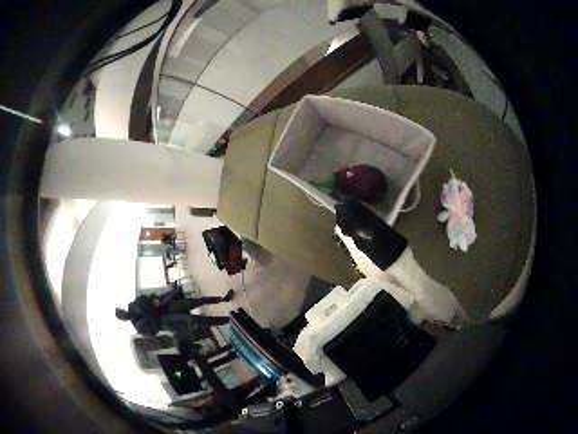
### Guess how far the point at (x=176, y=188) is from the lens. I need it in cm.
I'd say 93.3 cm.

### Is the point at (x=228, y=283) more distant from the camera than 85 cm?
Yes.

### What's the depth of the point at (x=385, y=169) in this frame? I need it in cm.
Approximately 31.9 cm.

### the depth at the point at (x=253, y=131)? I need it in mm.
Around 761 mm.

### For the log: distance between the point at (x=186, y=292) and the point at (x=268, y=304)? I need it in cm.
Estimated: 443.0 cm.

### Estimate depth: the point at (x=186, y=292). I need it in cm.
Depth: 365.0 cm.

